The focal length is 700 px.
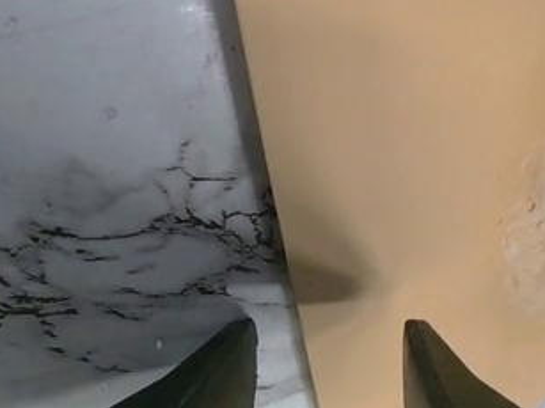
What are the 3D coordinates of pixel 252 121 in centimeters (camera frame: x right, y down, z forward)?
(-0.3, -1.4, 12.1)

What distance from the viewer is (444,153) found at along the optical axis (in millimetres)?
143

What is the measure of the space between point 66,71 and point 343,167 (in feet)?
0.177

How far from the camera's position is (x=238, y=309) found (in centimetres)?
14.7

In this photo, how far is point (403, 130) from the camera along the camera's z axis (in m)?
0.135

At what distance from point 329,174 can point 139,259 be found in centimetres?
3.8

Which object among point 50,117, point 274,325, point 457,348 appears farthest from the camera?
point 457,348

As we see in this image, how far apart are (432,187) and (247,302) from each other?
46 millimetres

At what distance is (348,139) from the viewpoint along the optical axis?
130 millimetres

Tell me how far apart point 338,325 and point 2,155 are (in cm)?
8.6

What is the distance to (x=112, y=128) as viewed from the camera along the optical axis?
0.362 ft

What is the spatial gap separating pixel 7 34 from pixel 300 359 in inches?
3.98

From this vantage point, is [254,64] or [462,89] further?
[462,89]

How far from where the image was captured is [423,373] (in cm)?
10.7

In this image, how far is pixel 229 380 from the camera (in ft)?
0.392

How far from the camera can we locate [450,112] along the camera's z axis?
0.137m

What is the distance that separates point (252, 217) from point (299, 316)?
0.106 feet

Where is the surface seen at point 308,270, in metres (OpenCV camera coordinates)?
(0.008, 0.014, 0.146)

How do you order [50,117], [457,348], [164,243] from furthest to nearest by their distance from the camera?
[457,348]
[164,243]
[50,117]

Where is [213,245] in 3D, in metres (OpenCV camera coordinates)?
(-0.011, 0.008, 0.133)

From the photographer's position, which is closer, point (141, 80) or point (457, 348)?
point (141, 80)

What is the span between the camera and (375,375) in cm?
18.3

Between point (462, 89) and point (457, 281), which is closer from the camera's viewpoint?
point (462, 89)
